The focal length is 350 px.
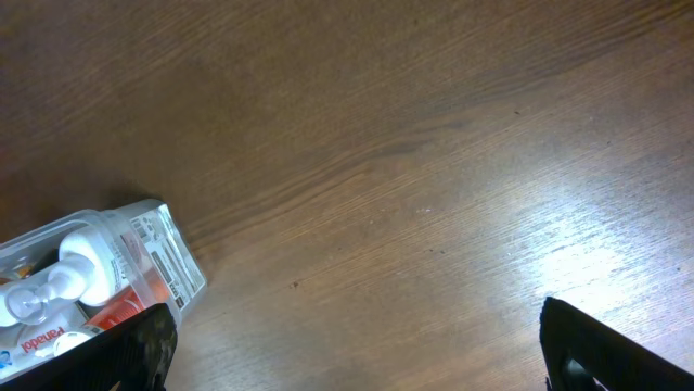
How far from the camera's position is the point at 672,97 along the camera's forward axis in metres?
0.31

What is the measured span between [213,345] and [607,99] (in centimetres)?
46.4

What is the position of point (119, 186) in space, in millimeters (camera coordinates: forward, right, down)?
(355, -228, -8)

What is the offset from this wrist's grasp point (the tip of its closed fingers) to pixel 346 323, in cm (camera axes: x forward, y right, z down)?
(27.9, 0.3, 10.2)

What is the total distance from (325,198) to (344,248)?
0.179 ft

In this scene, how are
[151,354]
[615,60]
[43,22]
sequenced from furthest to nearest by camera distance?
[43,22] → [615,60] → [151,354]

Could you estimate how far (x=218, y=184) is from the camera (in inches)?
13.73

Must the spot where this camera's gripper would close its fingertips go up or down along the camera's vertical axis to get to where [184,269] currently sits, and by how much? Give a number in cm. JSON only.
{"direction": "down", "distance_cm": 3.7}

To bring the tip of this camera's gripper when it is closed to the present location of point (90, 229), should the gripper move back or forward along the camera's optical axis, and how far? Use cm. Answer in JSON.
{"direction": "forward", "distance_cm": 16.5}

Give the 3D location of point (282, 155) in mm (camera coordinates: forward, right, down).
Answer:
(339, -59, -37)

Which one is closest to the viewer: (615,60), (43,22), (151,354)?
(151,354)

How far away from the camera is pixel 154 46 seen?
1.063 ft

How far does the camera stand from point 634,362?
0.201ft

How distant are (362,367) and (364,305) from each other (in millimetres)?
75

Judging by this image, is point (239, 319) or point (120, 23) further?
point (239, 319)

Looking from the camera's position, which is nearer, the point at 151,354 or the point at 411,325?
the point at 151,354

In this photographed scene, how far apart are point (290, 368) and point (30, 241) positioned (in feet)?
0.89

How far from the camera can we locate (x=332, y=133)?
13.05 inches

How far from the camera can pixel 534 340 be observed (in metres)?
0.09

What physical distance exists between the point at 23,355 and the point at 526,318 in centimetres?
42.6

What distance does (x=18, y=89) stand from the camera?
0.34m

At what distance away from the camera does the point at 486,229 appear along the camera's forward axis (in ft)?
1.12

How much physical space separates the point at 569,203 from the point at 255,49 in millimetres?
328

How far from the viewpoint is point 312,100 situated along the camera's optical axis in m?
0.33

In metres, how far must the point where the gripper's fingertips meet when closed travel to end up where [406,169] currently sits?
0.25

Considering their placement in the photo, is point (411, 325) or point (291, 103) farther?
point (411, 325)

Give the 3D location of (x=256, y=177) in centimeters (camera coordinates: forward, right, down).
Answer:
(34.5, -8.6, -1.6)
